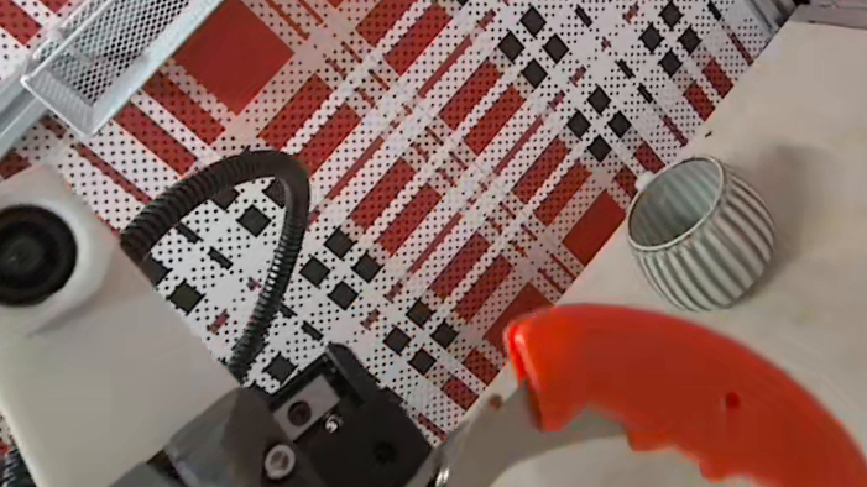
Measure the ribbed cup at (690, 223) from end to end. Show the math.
Real size: about 10.9 cm
Endpoints: (653, 178), (748, 292)
Size in the image = sqrt((748 - 653)^2 + (292 - 178)^2) = 148 px
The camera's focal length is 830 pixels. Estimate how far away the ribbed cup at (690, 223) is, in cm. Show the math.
Distance = focal length * real size / size in the image = 830 * 10.9 / 148 = 61.1 cm
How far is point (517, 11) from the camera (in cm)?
77.1
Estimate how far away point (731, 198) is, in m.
0.577
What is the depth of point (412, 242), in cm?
76.8
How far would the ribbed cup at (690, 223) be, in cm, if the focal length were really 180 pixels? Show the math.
Distance = focal length * real size / size in the image = 180 * 10.9 / 148 = 13.3 cm
